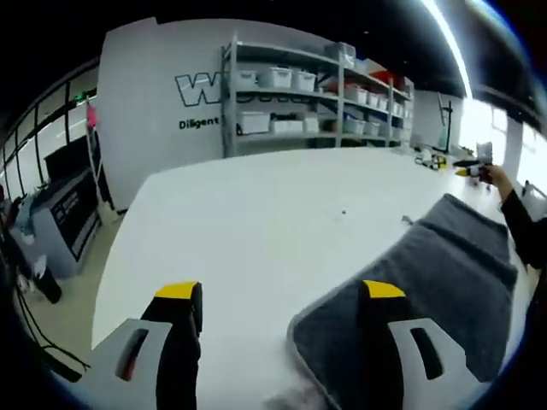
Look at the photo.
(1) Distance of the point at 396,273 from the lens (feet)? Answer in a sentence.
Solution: It's 0.7 feet away.
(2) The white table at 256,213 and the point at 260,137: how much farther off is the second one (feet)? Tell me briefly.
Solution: 5.2 feet behind.
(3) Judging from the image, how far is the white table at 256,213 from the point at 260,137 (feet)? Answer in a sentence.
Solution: It comes to 5.8 feet.
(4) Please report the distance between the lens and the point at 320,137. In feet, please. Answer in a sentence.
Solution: It's 9.6 feet away.
